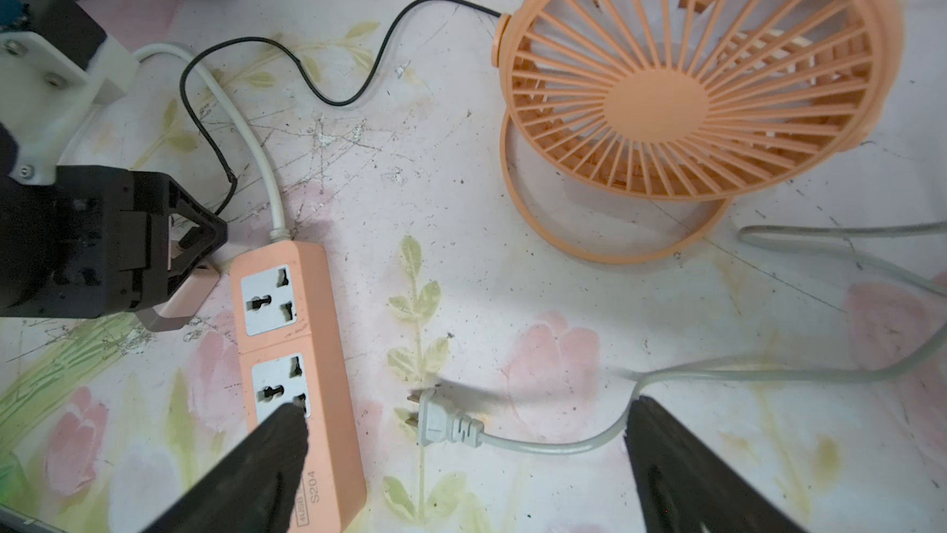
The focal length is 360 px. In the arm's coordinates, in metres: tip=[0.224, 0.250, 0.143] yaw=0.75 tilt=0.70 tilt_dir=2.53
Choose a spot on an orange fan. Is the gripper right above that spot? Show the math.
Orange fan: pixel (698, 51)
Spot straight below the gripper: (501, 351)
Error right in the picture ≈ 0.076 m
Error up in the picture ≈ 0.103 m
Picture right, in the arm's axes = (cos(yaw), sin(yaw)) = (cos(0.75), sin(0.75)) = (0.732, 0.682)
Picture up, in the arm's axes = (-sin(yaw), cos(yaw)) = (-0.682, 0.732)
Move = error right × picture right + error up × picture up = 0.076 × (0.732, 0.682) + 0.103 × (-0.682, 0.732) = (-0.015, 0.127) m
New position = tip + move = (0.224, 0.250) + (-0.015, 0.127) = (0.209, 0.377) m
Distance to move = √((-0.015)² + 0.127²) = 0.128 m
Lined up (within 0.02 m)? 0.128 ≥ 0.02, so no
